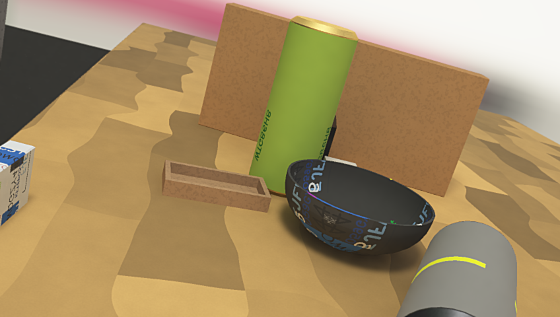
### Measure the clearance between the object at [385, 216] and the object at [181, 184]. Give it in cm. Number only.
1.2

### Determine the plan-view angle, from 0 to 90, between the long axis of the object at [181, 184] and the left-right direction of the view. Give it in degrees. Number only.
11

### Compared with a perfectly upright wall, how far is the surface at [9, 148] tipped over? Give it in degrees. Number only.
90

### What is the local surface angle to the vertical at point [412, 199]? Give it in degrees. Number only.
5

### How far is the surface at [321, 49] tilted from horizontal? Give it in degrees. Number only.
90

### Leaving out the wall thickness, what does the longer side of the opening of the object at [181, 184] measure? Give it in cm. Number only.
6.8

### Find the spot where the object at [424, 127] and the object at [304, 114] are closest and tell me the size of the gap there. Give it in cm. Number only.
7.8

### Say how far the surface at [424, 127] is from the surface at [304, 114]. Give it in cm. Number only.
17.2

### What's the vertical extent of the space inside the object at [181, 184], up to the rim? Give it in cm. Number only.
0.8

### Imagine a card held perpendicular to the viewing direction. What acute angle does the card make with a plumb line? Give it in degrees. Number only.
17

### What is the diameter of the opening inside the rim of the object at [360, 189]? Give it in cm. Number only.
10.1

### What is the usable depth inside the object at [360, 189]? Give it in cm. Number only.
3.2

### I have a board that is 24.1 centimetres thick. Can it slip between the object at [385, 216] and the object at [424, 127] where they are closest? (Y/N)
N

